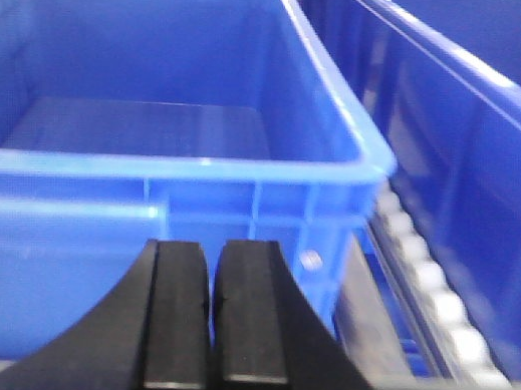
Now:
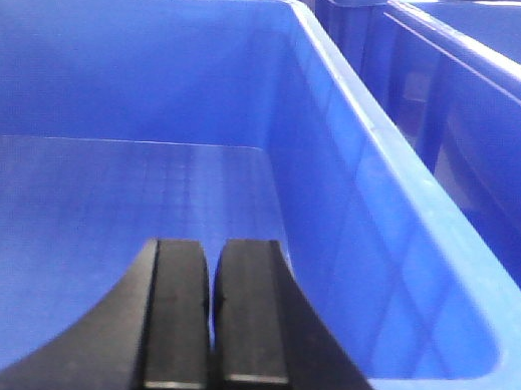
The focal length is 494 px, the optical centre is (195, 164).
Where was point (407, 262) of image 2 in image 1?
[333, 145]
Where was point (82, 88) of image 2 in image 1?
[110, 59]
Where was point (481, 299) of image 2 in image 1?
[361, 146]
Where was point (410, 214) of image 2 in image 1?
[336, 116]
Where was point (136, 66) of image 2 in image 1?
[154, 41]
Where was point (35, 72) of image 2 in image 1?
[73, 45]
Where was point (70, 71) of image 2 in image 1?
[101, 44]
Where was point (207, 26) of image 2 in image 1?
[211, 8]
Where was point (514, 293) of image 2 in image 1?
[380, 145]
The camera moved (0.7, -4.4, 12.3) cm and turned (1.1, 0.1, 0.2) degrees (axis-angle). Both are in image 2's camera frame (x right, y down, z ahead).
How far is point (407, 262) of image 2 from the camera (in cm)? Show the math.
Same point in image 1: (333, 145)
Lens distortion: small
With the camera's turn undone = (333, 145) rotated by (-1.1, -0.1, -0.2) degrees = (332, 154)
Parallax in y = 154 - 262 = -108 px
Pixels from centre = 154 - 164 = -10 px
Depth = (focal length · move down - pixels from centre · move ahead) / parallax = (494 · (-4.4) - (-10) · 12.3) / (-108) = (-2173.6 - (-123)) / (-108) = -2050.6 / (-108) = 19.0 cm
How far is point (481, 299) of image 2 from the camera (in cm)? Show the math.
Same point in image 1: (361, 146)
Lens distortion: small
With the camera's turn undone = (361, 146) rotated by (-1.1, -0.1, -0.2) degrees = (360, 155)
Parallax in y = 155 - 299 = -144 px
Pixels from centre = 155 - 164 = -9 px
Depth = (focal length · move down - pixels from centre · move ahead) / parallax = (494 · (-4.4) - (-9) · 12.3) / (-144) = (-2173.6 - (-110.7)) / (-144) = -2062.9 / (-144) = 14.3 cm
